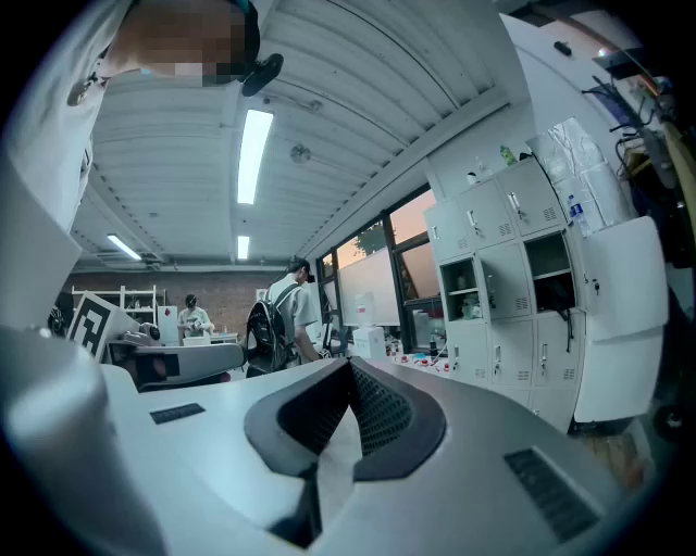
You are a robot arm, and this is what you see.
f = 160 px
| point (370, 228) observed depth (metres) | 2.84 |
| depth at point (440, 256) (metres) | 1.11 |
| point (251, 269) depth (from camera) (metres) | 4.20 |
